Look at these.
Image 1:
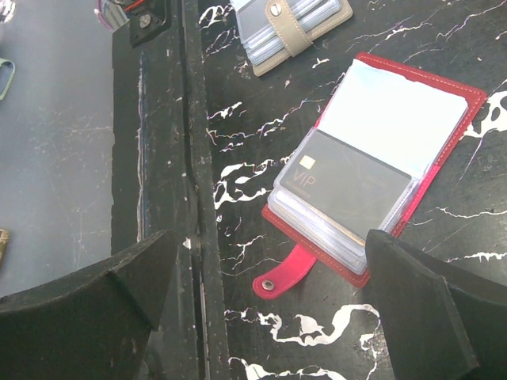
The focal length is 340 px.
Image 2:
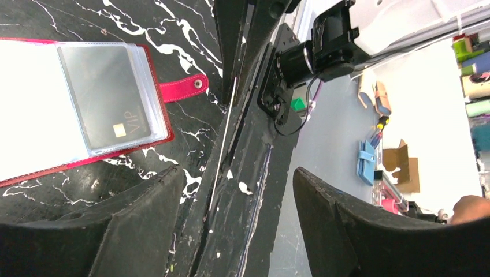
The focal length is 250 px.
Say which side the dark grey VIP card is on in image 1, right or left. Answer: right
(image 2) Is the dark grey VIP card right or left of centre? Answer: left
